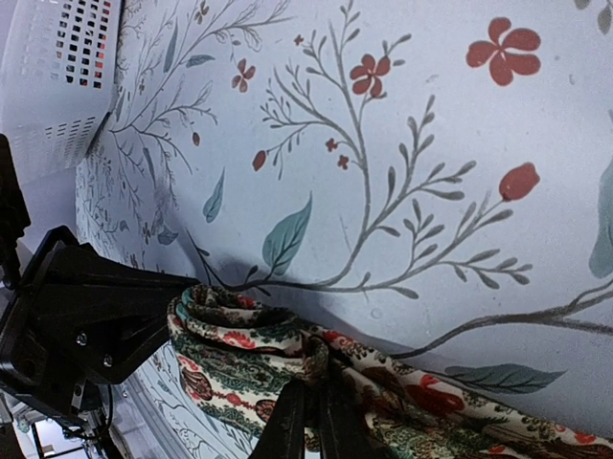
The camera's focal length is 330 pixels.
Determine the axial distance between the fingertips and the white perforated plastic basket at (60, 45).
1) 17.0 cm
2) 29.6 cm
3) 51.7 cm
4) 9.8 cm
1
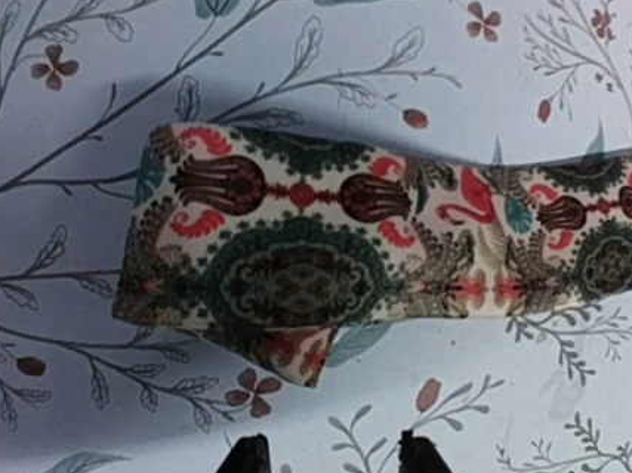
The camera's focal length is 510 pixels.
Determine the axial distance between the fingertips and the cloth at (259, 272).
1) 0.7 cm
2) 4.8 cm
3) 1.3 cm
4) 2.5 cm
4
